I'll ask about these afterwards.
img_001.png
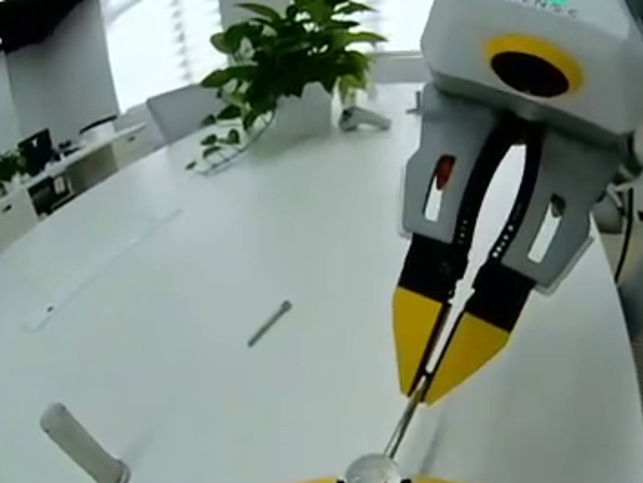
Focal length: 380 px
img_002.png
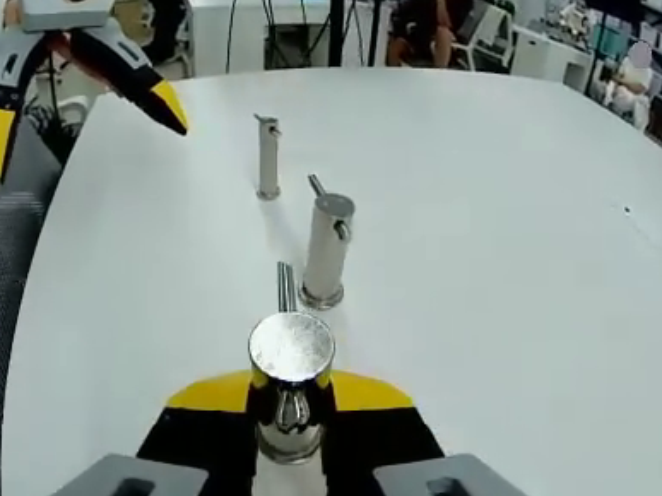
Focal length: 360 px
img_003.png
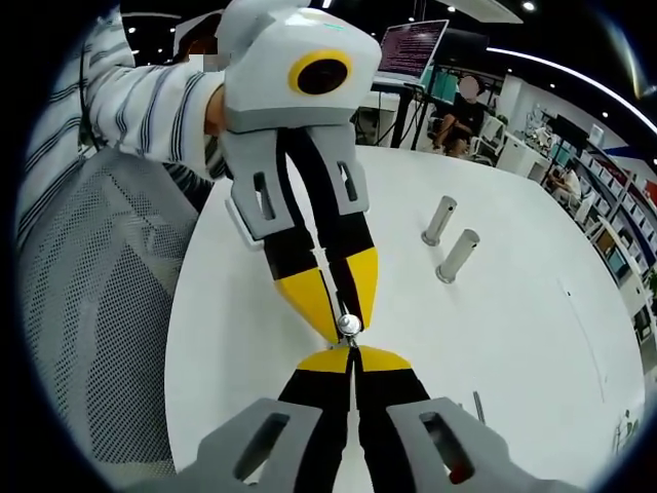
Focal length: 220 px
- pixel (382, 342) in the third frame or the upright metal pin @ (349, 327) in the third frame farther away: pixel (382, 342) in the third frame
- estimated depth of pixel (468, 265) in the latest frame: 247 millimeters
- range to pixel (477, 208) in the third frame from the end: 148 millimeters
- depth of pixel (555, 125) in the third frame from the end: 118 millimeters
